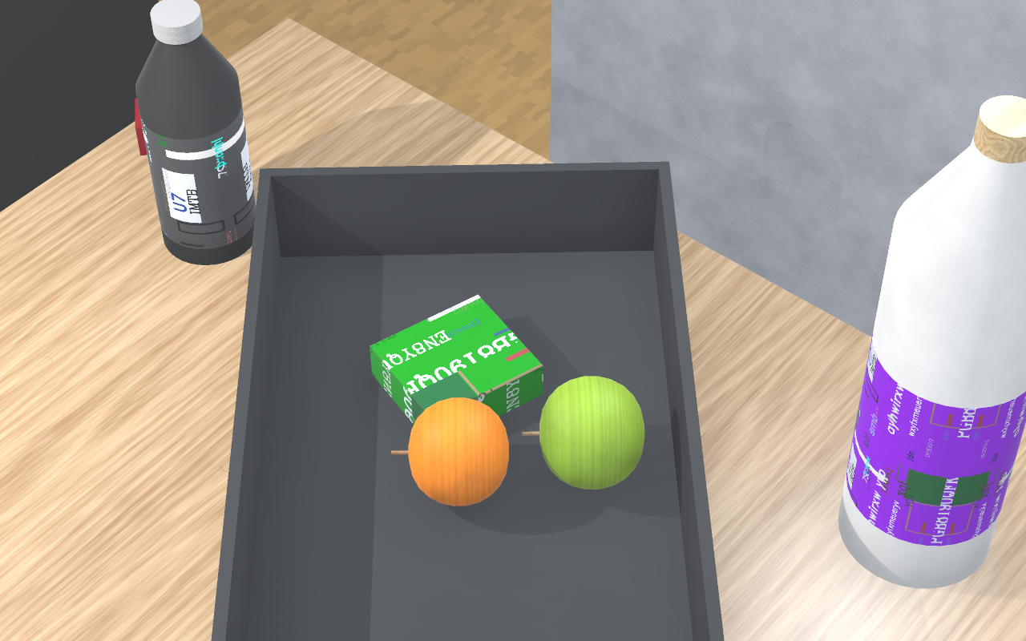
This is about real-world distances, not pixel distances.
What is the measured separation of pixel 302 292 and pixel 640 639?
1.114ft

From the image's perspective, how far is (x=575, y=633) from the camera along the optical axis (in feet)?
3.513

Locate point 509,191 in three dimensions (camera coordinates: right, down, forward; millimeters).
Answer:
(-2, -82, 1239)

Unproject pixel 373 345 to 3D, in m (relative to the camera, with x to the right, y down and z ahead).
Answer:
(-0.085, 0.015, 1.184)

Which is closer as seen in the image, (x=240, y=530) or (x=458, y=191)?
(x=240, y=530)

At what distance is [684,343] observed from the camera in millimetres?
1123

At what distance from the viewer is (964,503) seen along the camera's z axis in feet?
3.411

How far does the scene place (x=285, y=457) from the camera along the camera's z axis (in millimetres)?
1158

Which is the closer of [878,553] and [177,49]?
[878,553]

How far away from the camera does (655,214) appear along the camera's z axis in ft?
4.119

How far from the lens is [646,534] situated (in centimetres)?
111.7

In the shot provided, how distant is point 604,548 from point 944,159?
0.600 metres

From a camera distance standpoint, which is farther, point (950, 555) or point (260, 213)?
point (260, 213)

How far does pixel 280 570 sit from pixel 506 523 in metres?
0.133

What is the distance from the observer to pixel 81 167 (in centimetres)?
134.3

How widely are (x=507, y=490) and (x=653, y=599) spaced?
4.46 inches

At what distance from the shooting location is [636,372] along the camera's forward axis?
120.4cm
